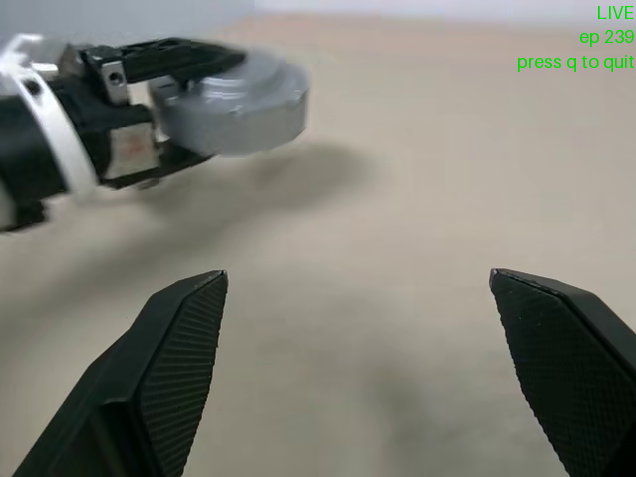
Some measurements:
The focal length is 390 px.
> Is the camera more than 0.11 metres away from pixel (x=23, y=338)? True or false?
true
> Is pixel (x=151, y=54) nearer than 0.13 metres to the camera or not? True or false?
false
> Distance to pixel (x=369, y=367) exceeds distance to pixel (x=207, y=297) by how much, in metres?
0.083
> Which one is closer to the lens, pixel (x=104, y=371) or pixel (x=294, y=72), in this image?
pixel (x=104, y=371)
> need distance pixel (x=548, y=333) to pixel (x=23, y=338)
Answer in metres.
0.243
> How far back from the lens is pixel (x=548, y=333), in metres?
0.078
